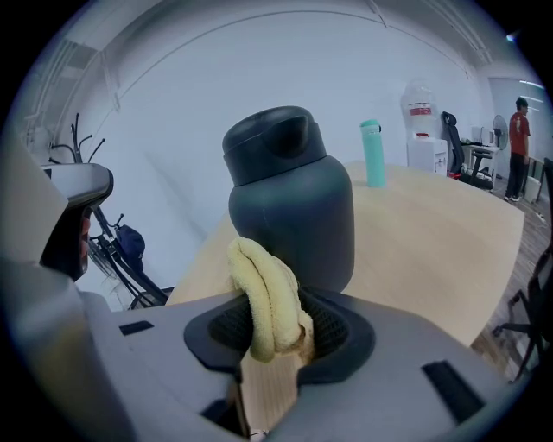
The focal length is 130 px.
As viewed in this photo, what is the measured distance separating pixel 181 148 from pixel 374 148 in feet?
3.869

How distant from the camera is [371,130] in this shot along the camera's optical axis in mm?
314

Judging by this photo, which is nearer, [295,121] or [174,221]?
[295,121]

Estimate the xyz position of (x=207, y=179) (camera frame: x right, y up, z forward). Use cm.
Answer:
(-54.6, 32.6, 91.2)

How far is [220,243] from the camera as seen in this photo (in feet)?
1.515

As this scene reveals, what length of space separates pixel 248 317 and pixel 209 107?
1148 mm

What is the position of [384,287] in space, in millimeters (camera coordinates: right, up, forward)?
(145, -89, 141)

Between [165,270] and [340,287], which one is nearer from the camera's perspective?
[340,287]

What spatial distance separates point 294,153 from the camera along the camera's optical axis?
8.5 centimetres

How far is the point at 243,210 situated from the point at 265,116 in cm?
7.2

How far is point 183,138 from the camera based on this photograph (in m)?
0.747

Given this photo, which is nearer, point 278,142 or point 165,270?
point 278,142

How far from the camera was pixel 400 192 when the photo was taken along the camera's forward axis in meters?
0.315

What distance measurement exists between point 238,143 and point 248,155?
0.013 m

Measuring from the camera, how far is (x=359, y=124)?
775 mm

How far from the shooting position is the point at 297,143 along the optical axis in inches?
3.22

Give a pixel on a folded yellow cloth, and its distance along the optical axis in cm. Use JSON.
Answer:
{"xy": [266, 297], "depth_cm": 8.8}

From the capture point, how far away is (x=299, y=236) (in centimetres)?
9.8
